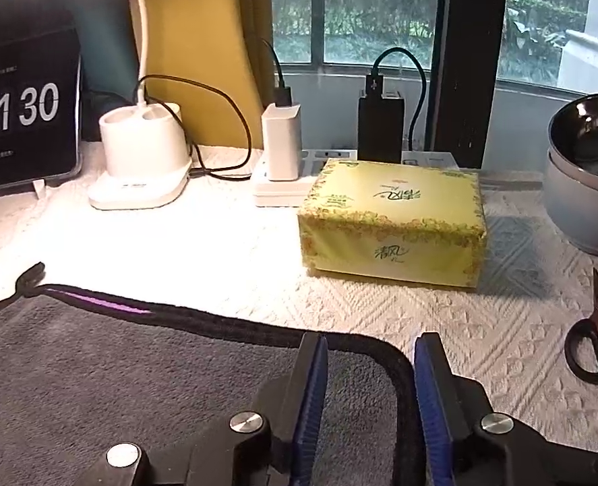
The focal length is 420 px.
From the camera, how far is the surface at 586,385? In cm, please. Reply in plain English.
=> Maybe 18.2 cm.
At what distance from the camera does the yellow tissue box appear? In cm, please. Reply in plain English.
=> 24.8 cm from the camera.
